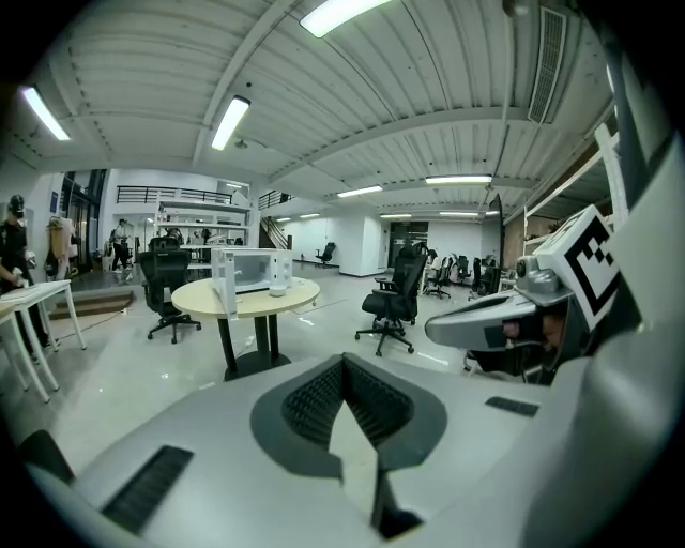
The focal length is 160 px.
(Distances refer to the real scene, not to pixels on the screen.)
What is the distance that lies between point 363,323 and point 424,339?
888 mm

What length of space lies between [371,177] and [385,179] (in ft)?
1.237

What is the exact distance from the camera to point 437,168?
9.052ft

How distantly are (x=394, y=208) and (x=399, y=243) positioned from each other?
1.416m

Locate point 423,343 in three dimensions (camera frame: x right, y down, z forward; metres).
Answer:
(1.048, 0.876, 1.841)

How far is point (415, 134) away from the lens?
1907 mm

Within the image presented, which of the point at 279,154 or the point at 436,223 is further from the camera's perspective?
the point at 436,223

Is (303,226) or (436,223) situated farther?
(303,226)

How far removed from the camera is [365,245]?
5892 mm

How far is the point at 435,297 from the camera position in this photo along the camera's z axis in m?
4.045

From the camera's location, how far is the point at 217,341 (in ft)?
4.789

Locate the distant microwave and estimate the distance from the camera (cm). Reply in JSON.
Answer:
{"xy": [253, 268], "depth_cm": 110.2}

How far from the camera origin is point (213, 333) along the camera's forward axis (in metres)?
1.587

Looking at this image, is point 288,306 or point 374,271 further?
point 374,271

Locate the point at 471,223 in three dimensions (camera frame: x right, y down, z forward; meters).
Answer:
(4.659, -1.831, 4.724)

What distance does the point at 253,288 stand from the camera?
3.011 feet

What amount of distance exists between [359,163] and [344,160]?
345 millimetres

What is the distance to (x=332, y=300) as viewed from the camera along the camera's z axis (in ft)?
10.927
